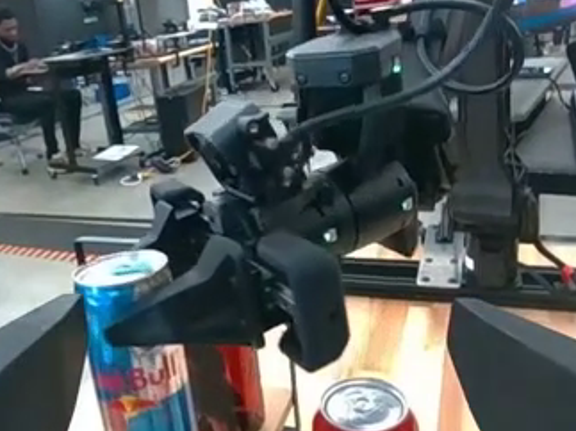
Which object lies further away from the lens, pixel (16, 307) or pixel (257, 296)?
pixel (16, 307)

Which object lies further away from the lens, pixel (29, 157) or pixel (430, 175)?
pixel (29, 157)

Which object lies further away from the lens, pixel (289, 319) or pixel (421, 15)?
pixel (421, 15)

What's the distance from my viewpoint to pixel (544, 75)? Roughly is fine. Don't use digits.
one thousand two hundred eighty-one millimetres

